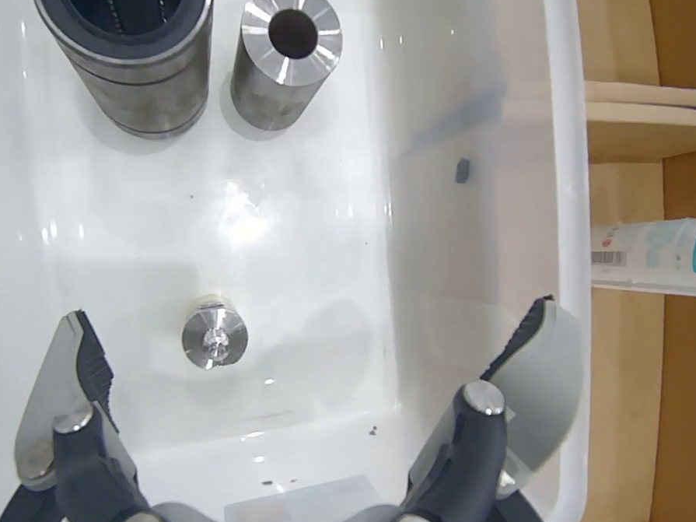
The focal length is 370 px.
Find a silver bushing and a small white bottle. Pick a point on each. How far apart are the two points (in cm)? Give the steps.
Silver bushing: at (286, 50), depth ≈ 14.6 cm
Small white bottle: at (689, 257), depth ≈ 16.7 cm
Difference across the image ≈ 21.1 cm
Depth difference = 16.7 − 14.6 = 2.1 cm
Straight-line distance = √(difference across the image² + depth difference²) = √(21.1² + 2.1²) = 21.2 cm
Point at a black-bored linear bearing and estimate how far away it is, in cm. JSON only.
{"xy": [125, 8], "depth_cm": 13.6}
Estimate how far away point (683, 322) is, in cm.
24.5
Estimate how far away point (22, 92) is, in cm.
15.8
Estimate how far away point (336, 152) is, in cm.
19.5
